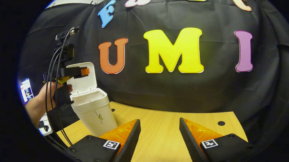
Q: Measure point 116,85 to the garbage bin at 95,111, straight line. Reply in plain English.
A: From point 116,85 to the garbage bin at 95,111 it is 387 mm.
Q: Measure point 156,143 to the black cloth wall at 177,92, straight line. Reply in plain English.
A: From point 156,143 to the black cloth wall at 177,92 it is 375 mm.
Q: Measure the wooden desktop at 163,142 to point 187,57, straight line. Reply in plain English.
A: From the wooden desktop at 163,142 to point 187,57 it is 554 mm.
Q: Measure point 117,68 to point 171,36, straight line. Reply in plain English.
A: From point 117,68 to point 171,36 it is 458 mm.
